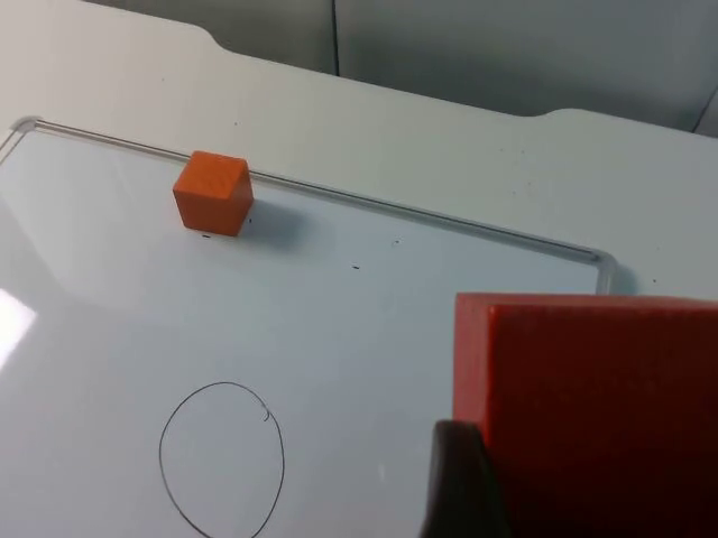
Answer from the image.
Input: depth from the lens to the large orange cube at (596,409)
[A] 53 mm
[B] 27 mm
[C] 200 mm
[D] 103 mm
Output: [D]
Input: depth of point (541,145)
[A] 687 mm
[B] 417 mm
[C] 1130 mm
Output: [A]
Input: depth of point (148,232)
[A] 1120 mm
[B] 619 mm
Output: [B]
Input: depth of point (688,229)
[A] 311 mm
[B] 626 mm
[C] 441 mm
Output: [B]
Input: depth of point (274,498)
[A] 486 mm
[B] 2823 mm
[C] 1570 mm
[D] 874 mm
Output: [A]
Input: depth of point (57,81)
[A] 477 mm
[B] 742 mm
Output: [B]
